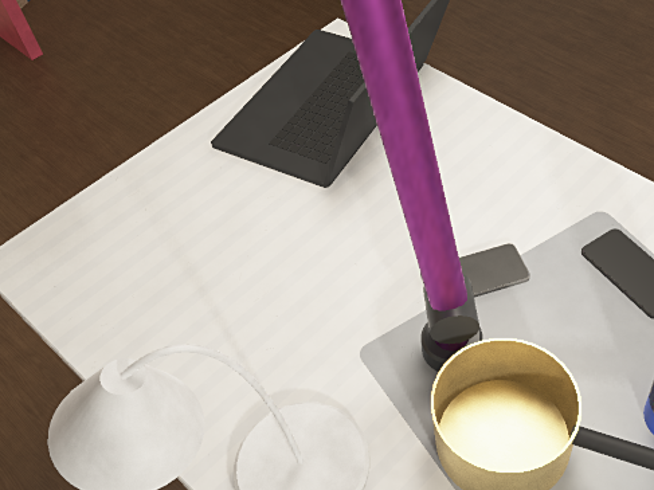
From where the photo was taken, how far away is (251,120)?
139.7cm

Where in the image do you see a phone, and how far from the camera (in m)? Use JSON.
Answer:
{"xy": [635, 273], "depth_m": 1.095}

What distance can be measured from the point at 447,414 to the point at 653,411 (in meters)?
0.247

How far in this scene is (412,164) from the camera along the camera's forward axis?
768 millimetres

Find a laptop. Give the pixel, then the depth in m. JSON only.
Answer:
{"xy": [316, 104], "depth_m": 1.401}

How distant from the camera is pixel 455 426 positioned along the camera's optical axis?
99.6cm

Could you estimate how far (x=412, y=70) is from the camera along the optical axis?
697mm

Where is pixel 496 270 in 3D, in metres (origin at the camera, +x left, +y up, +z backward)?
(-0.239, -0.036, -1.132)

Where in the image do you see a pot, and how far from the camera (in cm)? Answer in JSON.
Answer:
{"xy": [527, 426], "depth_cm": 98.2}

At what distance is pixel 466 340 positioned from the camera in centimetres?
99.3

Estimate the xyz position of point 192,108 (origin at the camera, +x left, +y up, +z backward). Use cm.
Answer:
(46.1, 47.5, -286.8)

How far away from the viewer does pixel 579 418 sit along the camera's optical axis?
882 mm

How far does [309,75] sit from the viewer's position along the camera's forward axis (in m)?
1.453

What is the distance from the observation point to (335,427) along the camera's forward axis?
100.5 centimetres
